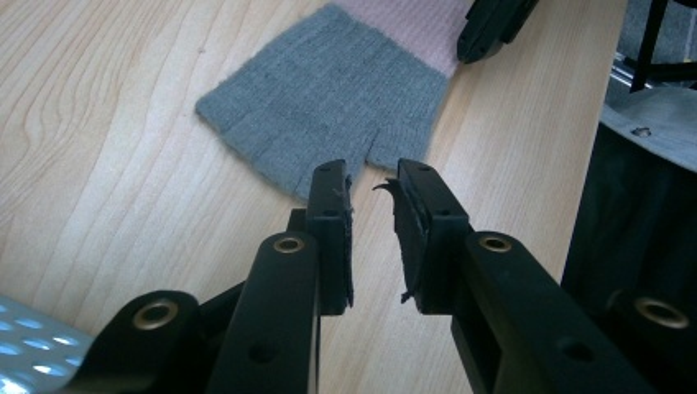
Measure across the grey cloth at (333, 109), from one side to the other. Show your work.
True size ≈ 9.4 cm
Edge pixels: (277, 39), (378, 164)
Apparent size = √((378 − 277)² + (164 − 39)²) = 161 px
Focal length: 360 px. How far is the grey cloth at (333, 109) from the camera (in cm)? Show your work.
Distance from the camera = focal length × true size ÷ apparent size = 360 × 9.4 ÷ 161 = 21.0 cm
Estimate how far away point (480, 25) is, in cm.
19.3
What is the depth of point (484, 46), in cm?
19.6
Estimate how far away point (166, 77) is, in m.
0.191
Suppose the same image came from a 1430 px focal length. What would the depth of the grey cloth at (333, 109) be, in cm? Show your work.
Distance from the camera = focal length × true size ÷ apparent size = 1430 × 9.4 ÷ 161 = 83.5 cm
